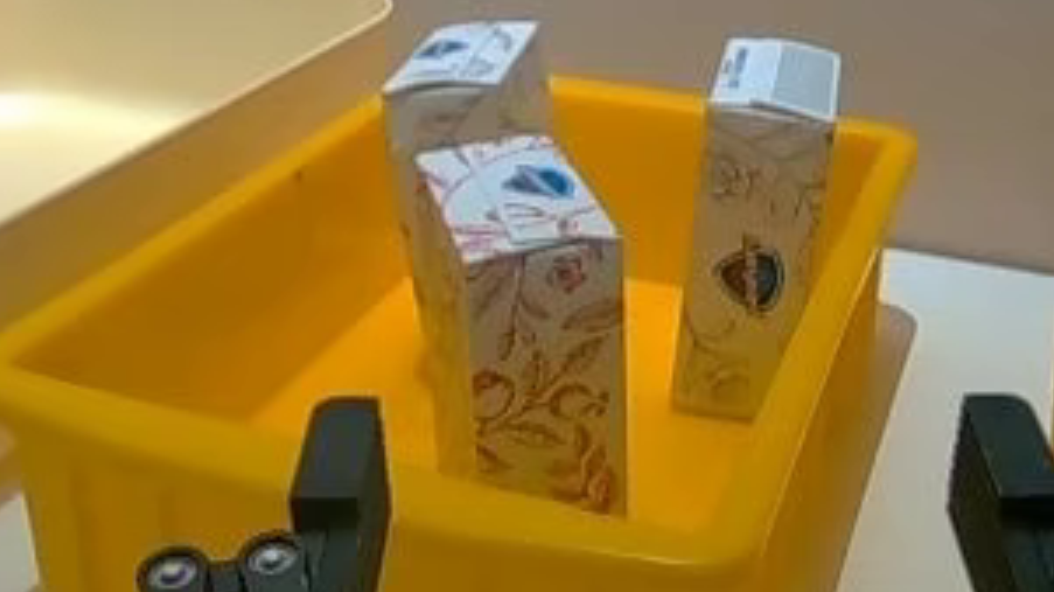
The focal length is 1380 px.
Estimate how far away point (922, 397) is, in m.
0.436
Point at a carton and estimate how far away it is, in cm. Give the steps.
Pixel: (772, 110)
Edge pixels: (732, 418), (781, 43)
Span in the image = √((781 - 732)² + (418 - 43)²) = 378 px
Real span ≈ 11.2 cm
Depth = focal length · real span / span in the image = 1380 · 11.2 / 378 = 40.9 cm
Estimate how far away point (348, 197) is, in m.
0.446
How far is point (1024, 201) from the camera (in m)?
0.516
